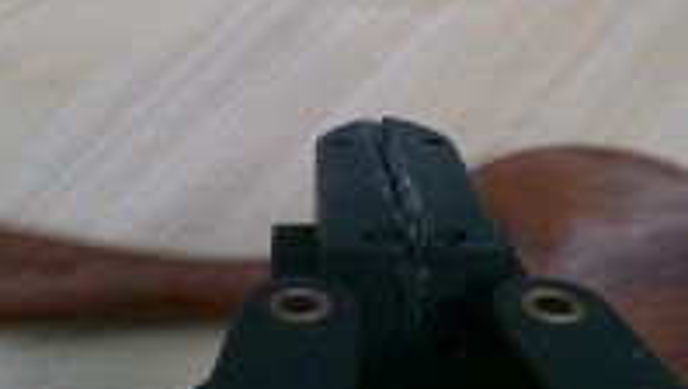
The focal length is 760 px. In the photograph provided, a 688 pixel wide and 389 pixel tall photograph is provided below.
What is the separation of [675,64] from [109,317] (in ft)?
0.55

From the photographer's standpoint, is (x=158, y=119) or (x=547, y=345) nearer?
(x=547, y=345)

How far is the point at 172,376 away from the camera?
15.7 centimetres

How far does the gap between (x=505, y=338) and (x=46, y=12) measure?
0.16 metres

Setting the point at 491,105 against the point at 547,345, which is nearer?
the point at 547,345

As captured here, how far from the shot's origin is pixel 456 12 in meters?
0.21

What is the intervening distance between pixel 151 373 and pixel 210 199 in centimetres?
4.0

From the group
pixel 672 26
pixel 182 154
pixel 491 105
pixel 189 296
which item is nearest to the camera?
pixel 189 296

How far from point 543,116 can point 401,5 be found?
0.05 metres

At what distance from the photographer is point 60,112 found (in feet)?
0.57

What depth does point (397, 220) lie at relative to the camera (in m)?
0.08

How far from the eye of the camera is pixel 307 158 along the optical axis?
0.600 ft

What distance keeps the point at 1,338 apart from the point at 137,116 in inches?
2.28

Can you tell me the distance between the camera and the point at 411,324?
79 millimetres

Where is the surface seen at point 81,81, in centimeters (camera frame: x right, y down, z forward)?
(-6.4, -2.7, 17.9)

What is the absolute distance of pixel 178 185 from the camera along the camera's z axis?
174 mm

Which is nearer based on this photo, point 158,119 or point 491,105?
point 158,119

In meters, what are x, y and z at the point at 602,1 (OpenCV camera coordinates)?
(0.077, -0.057, 0.223)

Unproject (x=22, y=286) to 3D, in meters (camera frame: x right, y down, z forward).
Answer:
(-0.062, 0.018, 0.145)

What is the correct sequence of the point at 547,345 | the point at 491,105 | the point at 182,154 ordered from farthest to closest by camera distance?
the point at 491,105 > the point at 182,154 > the point at 547,345

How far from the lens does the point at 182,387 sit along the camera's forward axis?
0.16 meters

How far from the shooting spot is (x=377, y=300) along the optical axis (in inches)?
3.12
